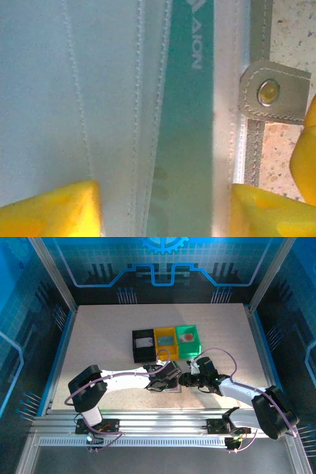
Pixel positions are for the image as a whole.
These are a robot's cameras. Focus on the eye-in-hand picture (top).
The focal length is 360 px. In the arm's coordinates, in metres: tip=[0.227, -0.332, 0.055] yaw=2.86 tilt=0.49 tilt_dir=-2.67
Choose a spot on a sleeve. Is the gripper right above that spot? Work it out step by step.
Sleeve: pixel (228, 81)
Going straight down, the gripper lands at: (143, 178)
Gap right in the picture ≈ 0.025 m
Gap up in the picture ≈ 0.029 m
Picture right, in the arm's axes = (cos(yaw), sin(yaw)) = (cos(2.86), sin(2.86)) = (-0.961, 0.278)
Picture up, in the arm's axes = (-sin(yaw), cos(yaw)) = (-0.278, -0.961)
Move = gap right * picture right + gap up * picture up = 0.025 * (-0.961, 0.278) + 0.029 * (-0.278, -0.961) = (-0.032, -0.021) m
Target = tip + move = (0.227, -0.332) + (-0.032, -0.021) = (0.195, -0.353) m
Distance to move = sqrt((-0.032)^2 + (-0.021)^2) = 0.038 m
Lined up (within 0.02 m)? 0.038 >= 0.02, so no
